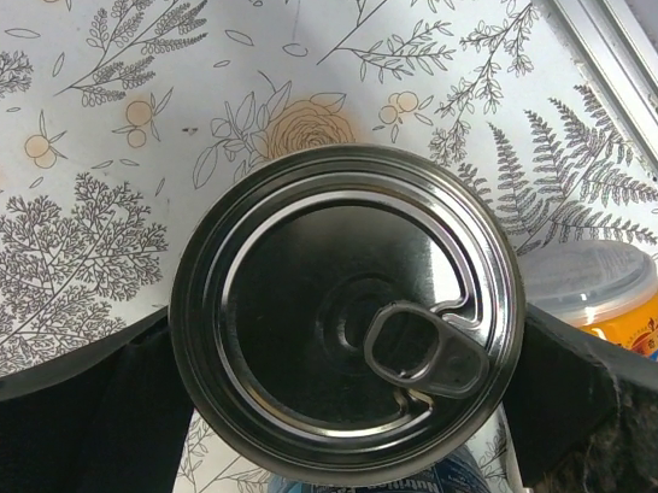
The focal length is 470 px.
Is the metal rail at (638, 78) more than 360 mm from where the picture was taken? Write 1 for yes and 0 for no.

0

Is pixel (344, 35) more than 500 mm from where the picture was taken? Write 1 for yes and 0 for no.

0

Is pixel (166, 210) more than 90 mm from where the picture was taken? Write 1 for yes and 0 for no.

1

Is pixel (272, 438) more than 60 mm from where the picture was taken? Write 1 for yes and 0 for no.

1

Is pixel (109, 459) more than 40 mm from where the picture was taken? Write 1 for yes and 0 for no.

1

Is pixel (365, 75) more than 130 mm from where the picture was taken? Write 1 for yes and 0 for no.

1

